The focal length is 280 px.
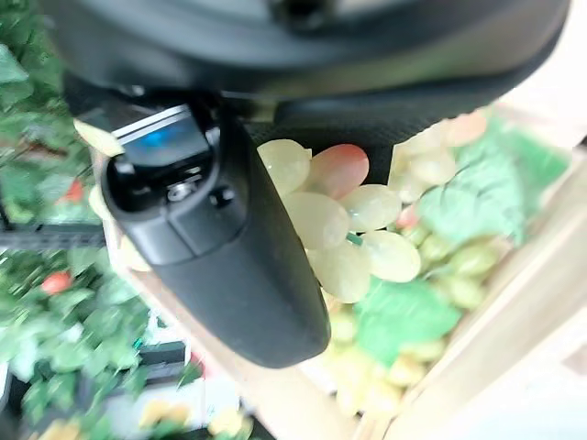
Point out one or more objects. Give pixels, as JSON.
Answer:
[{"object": "pale grapes", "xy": [338, 221]}]

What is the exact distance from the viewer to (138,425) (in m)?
0.24

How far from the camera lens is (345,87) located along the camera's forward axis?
0.182ft

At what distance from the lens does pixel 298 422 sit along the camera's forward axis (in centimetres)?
25.6

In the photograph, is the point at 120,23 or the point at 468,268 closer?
the point at 120,23

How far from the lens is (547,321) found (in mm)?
143

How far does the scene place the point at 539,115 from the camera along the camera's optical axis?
0.605ft

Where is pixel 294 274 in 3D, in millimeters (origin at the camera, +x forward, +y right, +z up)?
(70, 1, -12)

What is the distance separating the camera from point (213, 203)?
0.166 feet

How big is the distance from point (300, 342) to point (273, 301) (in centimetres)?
1.9

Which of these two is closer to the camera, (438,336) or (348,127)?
(348,127)

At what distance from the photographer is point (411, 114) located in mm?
67

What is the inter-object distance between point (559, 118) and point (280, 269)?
0.23 m

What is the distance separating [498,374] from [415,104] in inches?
6.76

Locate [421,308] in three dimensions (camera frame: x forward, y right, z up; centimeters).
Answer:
(21.2, 10.1, -6.1)

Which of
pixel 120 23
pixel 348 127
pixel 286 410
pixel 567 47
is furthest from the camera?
pixel 286 410

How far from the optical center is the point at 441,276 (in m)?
0.22

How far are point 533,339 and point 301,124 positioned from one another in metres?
0.17
